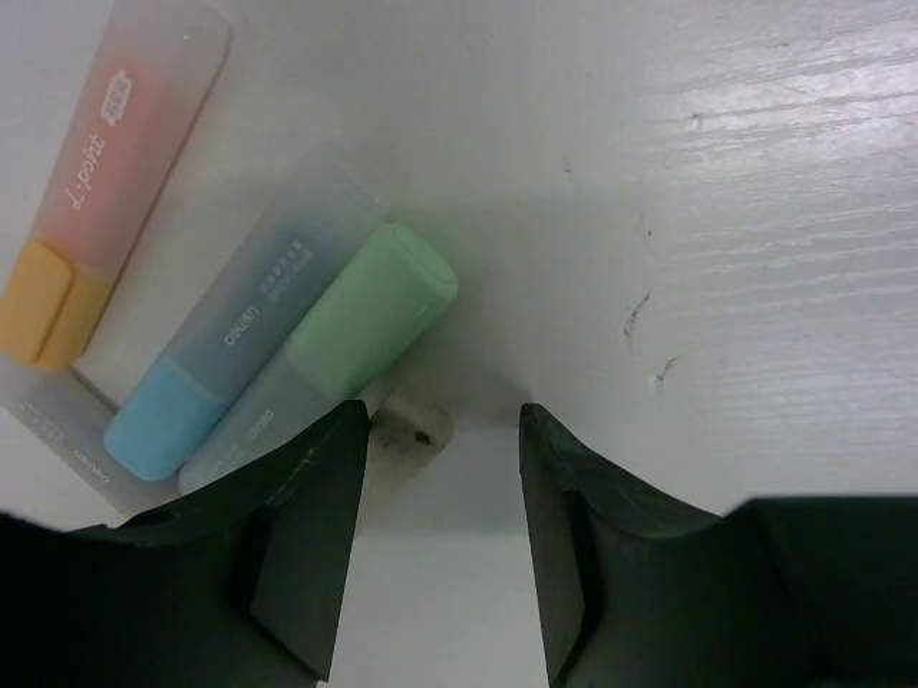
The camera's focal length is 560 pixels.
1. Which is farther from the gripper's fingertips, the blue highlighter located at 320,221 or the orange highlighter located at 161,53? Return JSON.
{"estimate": "orange highlighter"}
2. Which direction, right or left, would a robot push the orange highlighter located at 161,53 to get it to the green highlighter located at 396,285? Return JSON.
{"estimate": "right"}
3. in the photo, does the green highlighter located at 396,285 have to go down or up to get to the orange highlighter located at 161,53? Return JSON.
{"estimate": "up"}
